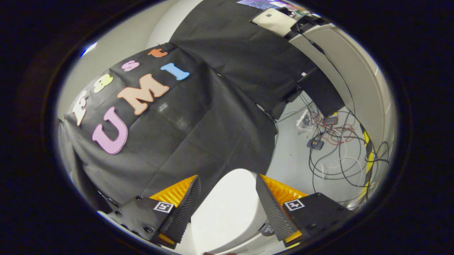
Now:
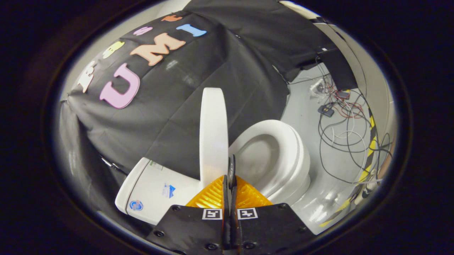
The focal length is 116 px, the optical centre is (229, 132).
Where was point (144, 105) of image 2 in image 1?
[133, 155]
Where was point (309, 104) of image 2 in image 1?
[298, 140]
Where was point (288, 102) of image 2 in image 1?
[277, 143]
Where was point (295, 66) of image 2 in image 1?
[281, 100]
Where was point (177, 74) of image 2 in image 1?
[163, 124]
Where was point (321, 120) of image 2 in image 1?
[311, 155]
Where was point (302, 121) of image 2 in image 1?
[292, 161]
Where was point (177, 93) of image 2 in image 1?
[163, 145]
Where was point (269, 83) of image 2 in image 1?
[255, 126]
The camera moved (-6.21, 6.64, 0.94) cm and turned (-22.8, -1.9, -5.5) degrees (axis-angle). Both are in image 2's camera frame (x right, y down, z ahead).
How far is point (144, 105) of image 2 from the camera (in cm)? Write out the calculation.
Same point in image 1: (133, 155)
Lens distortion: too large to triangulate
Depth: about 52.4 cm
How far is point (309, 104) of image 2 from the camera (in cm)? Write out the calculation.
Same point in image 1: (298, 140)
Lens distortion: too large to triangulate
Depth: about 66.6 cm
